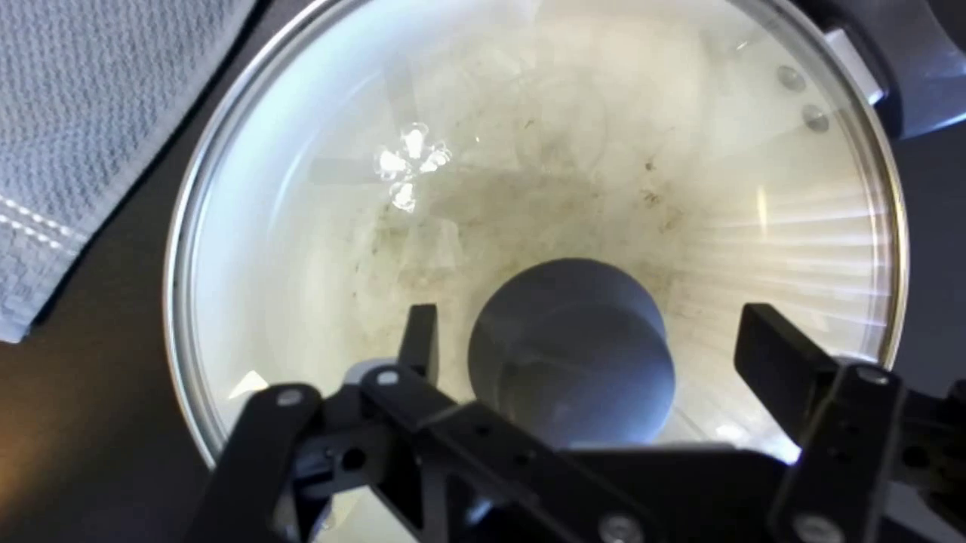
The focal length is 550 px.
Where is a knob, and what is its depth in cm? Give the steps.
Position in the image: (566, 339)
Edges: (468, 355), (669, 351)
Apparent size = √((669 - 468)² + (355 - 351)²) = 201 px
Real size ≈ 6.1 cm
Distance from the camera = focal length × real size / apparent size = 550 × 6.1 / 201 = 16.7 cm
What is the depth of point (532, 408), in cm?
15.9
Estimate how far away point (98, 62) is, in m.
0.23
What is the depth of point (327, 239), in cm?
25.7
